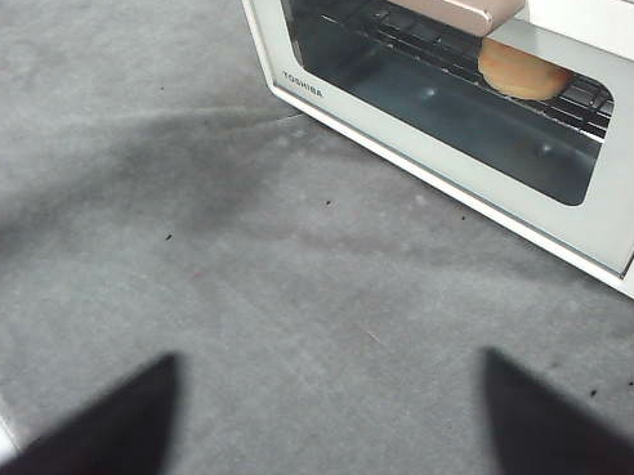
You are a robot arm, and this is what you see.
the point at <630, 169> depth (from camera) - 26 centimeters
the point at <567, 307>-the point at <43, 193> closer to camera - the point at <567, 307>
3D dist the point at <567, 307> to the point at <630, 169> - 12 centimeters
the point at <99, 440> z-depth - 9 centimeters
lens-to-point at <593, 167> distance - 28 centimeters
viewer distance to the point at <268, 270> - 41 centimeters
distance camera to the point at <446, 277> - 38 centimeters
